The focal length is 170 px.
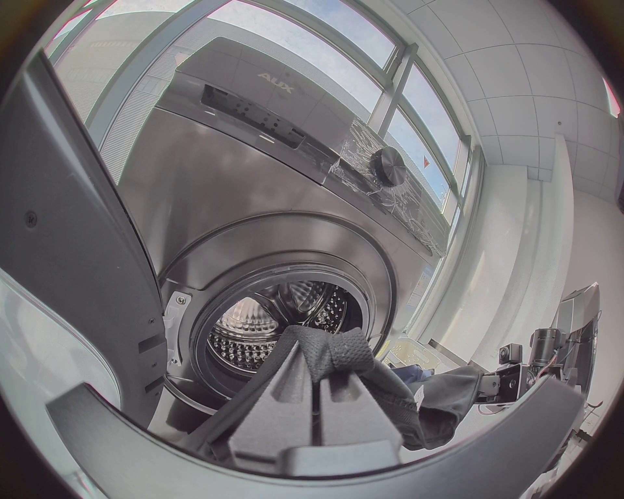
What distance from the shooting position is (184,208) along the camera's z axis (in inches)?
5.78

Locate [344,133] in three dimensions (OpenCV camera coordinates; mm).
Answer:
(42, -146, 185)

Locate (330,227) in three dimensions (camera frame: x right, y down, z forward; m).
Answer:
(0.026, -0.029, 0.227)

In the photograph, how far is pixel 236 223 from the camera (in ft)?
0.57

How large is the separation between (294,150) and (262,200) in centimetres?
6.7

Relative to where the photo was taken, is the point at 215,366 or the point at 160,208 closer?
the point at 160,208

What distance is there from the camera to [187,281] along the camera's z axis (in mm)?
171

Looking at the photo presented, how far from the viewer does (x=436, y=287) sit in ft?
5.67

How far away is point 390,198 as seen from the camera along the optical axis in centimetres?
23.8

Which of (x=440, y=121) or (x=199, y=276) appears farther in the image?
(x=440, y=121)

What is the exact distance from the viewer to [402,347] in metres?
0.86

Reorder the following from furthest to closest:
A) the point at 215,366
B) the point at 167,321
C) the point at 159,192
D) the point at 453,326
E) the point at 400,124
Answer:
the point at 453,326 > the point at 400,124 > the point at 215,366 > the point at 167,321 > the point at 159,192

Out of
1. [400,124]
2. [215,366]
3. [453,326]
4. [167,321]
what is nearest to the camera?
[167,321]

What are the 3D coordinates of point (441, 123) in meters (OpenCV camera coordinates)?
(1.352, -1.306, 1.202)

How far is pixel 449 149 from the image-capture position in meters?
1.42

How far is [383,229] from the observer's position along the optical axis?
0.843 ft

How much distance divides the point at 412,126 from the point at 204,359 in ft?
6.00

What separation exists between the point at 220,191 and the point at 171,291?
13.4 cm

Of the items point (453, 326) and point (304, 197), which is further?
point (453, 326)

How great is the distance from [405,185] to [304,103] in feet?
0.67

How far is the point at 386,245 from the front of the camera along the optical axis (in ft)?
0.89

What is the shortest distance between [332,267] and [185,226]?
7.71 inches

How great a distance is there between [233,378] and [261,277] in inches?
10.56
